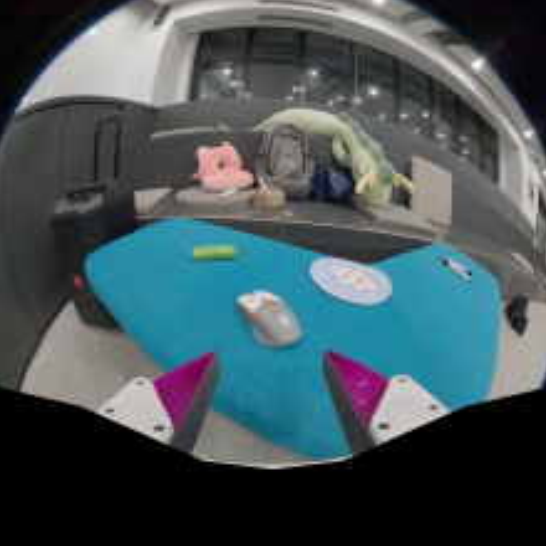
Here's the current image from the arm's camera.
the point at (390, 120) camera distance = 2135 millimeters
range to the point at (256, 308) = 332 millimeters
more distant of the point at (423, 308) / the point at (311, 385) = the point at (423, 308)
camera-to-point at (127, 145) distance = 1062 millimeters
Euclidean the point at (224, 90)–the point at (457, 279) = 2937 millimeters
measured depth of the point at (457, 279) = 534 millimeters
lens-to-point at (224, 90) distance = 1906 millimeters
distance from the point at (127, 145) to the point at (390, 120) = 3172 millimeters
